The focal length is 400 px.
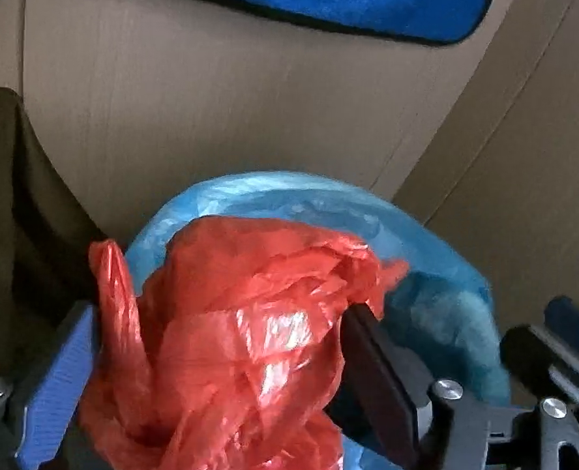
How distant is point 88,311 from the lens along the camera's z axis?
0.101 m

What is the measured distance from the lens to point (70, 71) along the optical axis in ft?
0.725

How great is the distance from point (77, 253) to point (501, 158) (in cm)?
41.1

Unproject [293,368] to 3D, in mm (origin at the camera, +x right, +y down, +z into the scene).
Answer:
(2, 37, 107)

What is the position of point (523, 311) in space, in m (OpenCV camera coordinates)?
(0.240, 0.081, 0.353)

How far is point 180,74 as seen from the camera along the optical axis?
260mm

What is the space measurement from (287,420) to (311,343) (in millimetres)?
23

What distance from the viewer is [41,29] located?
18.9 centimetres

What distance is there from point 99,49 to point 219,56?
0.085 metres

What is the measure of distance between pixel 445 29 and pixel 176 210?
283 mm

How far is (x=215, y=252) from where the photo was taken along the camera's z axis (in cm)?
11.2

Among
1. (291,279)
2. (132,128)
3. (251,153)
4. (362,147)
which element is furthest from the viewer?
(362,147)

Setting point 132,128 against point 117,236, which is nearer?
point 132,128

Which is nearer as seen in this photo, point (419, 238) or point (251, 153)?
point (419, 238)

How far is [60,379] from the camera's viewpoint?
79mm

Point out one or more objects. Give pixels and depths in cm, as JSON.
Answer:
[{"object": "crumpled red bag", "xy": [238, 365], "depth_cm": 9.9}, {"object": "bin", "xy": [465, 300], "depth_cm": 25.0}]

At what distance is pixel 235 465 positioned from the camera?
9.5 cm

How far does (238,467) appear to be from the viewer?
0.095 metres
